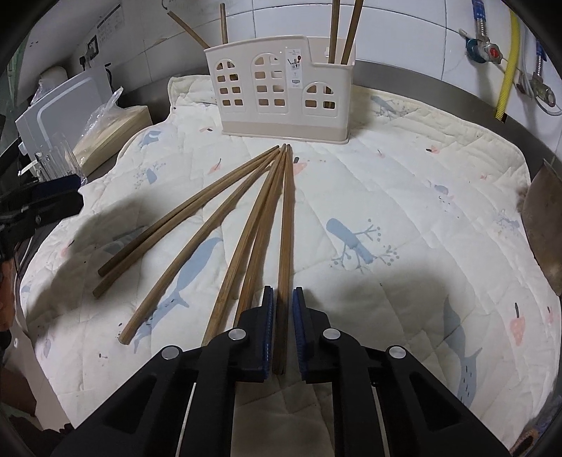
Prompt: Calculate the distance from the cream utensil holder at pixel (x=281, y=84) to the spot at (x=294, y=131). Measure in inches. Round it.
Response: 3

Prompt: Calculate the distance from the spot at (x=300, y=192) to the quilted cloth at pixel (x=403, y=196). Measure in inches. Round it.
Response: 4

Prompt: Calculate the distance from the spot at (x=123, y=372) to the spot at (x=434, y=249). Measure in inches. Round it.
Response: 10

